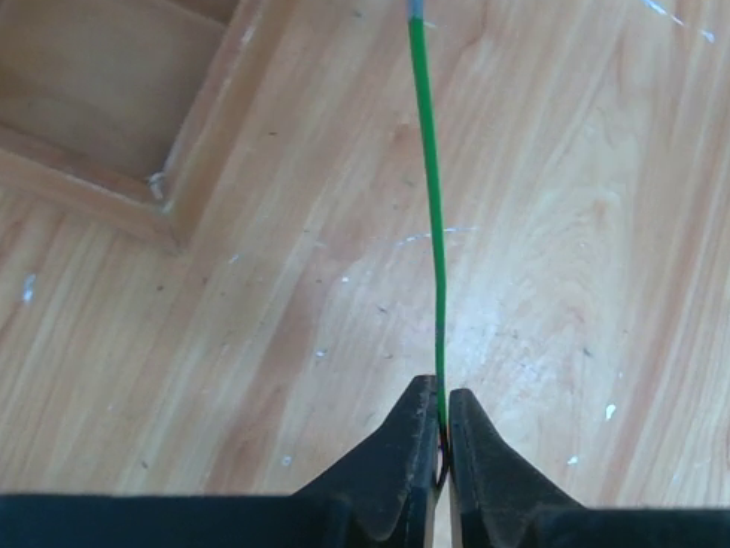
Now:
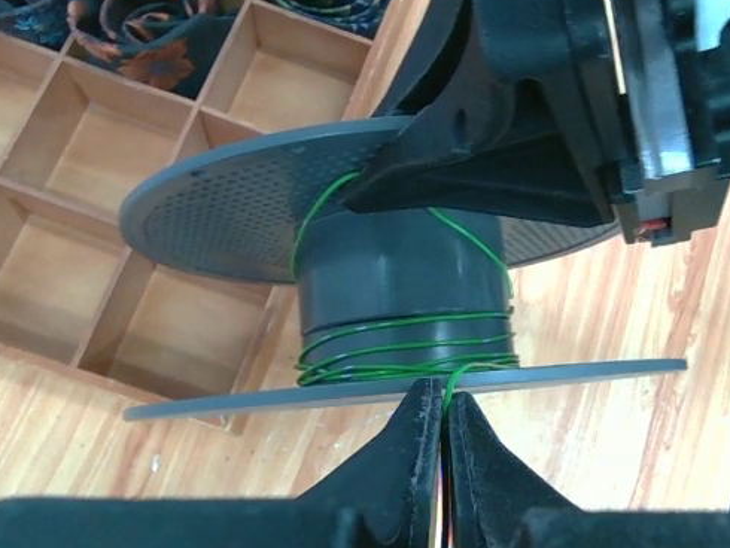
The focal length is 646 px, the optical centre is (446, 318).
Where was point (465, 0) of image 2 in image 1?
moved
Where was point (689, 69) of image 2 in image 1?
out of view
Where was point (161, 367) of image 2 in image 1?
[41, 122]
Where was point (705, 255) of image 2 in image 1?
out of view
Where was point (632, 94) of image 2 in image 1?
out of view
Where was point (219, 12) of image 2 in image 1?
out of view
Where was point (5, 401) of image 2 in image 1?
out of view
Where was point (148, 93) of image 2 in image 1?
out of view
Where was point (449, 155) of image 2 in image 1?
out of view
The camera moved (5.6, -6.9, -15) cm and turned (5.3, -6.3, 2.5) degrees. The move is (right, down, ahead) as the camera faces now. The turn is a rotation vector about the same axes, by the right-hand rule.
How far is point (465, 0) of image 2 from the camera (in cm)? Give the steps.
Same point in image 1: it moved, so can't triangulate
Estimated depth ≈ 12.6 cm
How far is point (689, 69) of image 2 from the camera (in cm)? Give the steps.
Same point in image 1: out of view, so can't triangulate
Estimated depth ≈ 8.4 cm
